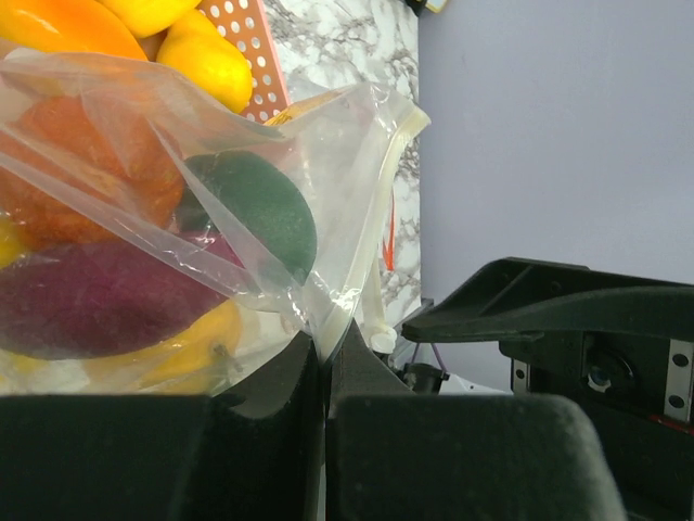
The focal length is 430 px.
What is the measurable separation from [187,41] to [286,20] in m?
0.21

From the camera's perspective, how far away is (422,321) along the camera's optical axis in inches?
8.11

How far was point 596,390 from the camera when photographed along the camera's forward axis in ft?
0.73

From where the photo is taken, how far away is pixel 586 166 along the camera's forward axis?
28.76 inches

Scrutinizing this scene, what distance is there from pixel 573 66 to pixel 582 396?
0.68 metres

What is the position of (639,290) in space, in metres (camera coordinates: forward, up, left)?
(0.177, -0.010, -0.121)

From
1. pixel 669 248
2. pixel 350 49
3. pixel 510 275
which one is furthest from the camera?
pixel 669 248

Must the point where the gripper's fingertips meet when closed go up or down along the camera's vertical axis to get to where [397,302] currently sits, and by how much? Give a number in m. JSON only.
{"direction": "down", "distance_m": 0.050}

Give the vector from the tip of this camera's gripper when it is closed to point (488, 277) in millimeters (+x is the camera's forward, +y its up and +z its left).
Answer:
(87, 12, -84)

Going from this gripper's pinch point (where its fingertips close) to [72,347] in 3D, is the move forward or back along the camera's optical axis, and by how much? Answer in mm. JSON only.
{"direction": "forward", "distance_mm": 27}

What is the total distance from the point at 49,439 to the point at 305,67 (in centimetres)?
55.3

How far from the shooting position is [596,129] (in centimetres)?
71.0

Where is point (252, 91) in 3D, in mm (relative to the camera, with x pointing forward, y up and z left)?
(382, 157, 89)

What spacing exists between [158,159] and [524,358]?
0.22 metres

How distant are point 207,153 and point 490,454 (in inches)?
8.40

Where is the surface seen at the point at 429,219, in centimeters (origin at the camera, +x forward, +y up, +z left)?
(89.6, 9.8, -16.6)

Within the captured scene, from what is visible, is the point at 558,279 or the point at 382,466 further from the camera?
the point at 558,279

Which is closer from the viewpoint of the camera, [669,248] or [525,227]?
[669,248]

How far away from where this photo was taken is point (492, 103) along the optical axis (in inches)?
30.91

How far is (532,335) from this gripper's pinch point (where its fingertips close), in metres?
0.14

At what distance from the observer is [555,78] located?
0.72 m

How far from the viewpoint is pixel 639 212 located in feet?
2.31

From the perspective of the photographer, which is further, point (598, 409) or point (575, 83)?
point (575, 83)

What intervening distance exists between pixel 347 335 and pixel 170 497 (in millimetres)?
88

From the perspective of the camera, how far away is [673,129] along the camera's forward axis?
25.85 inches

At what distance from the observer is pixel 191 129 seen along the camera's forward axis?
217 mm

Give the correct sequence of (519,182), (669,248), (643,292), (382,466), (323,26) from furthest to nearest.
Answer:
(519,182), (669,248), (323,26), (643,292), (382,466)
